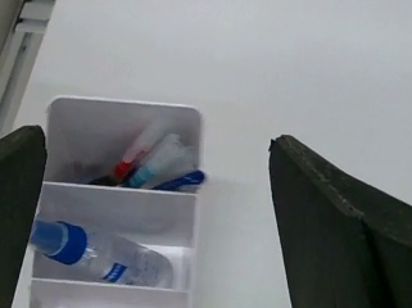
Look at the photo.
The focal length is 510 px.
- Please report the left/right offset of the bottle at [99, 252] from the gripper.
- 4.0 centimeters to the left
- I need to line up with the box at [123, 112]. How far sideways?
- 2.6 centimeters to the left
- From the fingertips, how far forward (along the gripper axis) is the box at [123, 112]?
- 10.3 centimeters
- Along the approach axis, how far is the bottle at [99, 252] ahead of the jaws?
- 3.3 centimeters
